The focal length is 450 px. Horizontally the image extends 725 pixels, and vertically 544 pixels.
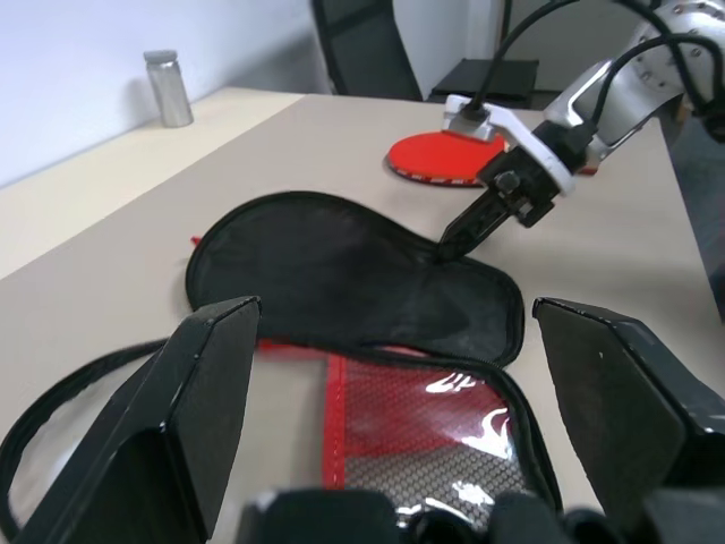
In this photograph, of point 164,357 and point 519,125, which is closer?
point 164,357

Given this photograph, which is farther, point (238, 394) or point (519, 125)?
point (519, 125)

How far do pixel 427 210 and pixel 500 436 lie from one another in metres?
0.27

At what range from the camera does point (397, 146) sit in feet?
1.97

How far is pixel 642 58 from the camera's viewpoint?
11.68 inches

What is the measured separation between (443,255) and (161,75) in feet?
2.13

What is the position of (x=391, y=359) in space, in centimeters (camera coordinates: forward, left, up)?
(28.4, -1.7, -5.4)

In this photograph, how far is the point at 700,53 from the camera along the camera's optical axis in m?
0.27

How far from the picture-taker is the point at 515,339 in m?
0.31

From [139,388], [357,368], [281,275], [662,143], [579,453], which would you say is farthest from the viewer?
[662,143]

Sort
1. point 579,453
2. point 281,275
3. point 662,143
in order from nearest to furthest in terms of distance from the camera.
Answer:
point 579,453, point 281,275, point 662,143

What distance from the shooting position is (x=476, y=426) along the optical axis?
24.6cm

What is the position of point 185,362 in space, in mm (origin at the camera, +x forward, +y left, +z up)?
(66, 27, -13)

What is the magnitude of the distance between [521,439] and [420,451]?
5.6 centimetres

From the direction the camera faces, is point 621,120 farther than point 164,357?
Yes

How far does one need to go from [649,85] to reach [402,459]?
29.9 centimetres

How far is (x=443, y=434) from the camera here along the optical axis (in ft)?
0.80

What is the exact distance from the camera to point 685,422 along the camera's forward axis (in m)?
0.06

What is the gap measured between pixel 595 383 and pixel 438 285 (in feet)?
0.96

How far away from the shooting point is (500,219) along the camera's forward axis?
1.189 ft

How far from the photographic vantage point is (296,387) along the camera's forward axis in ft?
0.95

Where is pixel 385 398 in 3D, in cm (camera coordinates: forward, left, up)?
(26.3, -1.3, -7.3)

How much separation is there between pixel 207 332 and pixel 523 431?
0.720 feet
